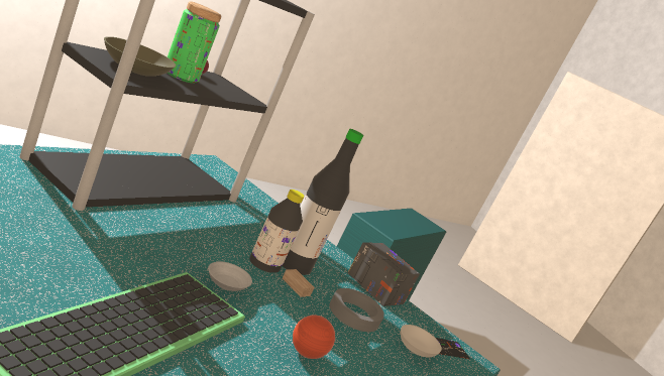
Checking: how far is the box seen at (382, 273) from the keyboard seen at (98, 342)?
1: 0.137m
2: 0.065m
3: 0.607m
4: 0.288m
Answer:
3
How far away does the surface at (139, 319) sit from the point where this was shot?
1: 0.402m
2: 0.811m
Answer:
2
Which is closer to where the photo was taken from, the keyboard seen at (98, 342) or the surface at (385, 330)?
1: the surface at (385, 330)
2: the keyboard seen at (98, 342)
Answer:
2
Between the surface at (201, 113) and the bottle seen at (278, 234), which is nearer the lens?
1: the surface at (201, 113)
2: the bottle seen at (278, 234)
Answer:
2
